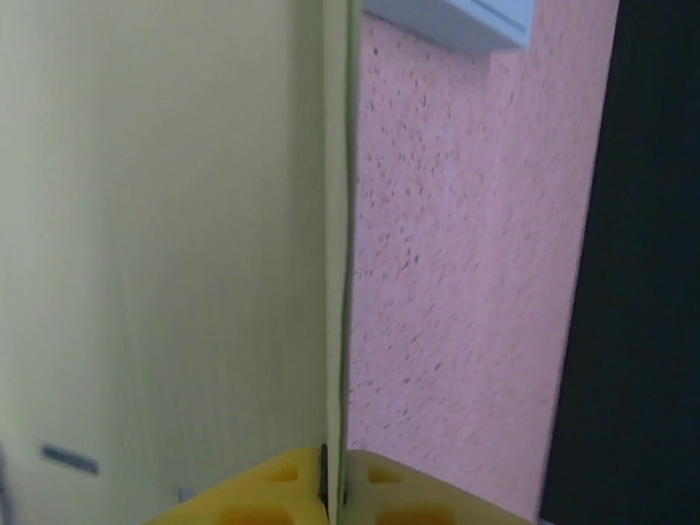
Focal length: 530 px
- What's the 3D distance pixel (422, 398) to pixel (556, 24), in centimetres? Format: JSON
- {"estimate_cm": 27.5}
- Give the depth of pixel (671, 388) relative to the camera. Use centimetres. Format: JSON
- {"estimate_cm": 44.3}
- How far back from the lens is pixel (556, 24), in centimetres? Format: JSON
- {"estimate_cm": 37.9}
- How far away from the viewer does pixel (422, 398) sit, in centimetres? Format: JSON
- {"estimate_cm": 32.4}
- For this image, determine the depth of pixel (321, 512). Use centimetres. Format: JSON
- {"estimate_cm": 6.7}
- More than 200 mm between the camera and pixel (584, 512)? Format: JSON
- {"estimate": true}
